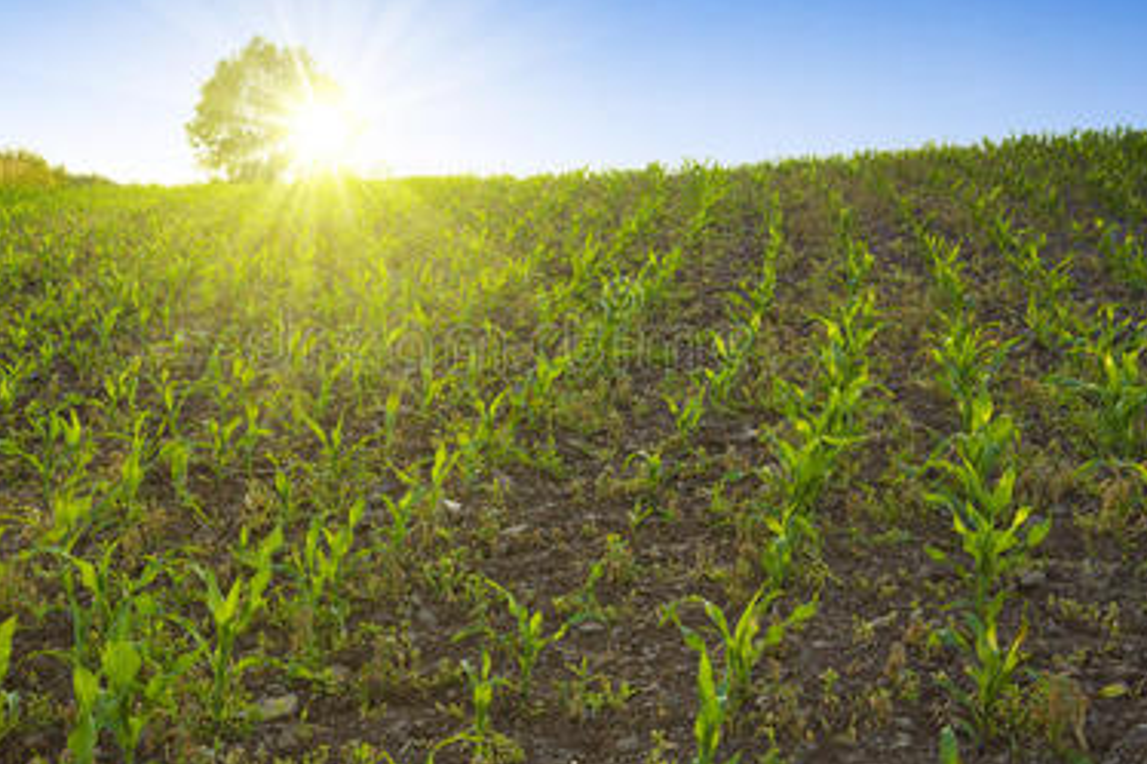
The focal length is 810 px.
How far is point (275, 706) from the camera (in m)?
3.27
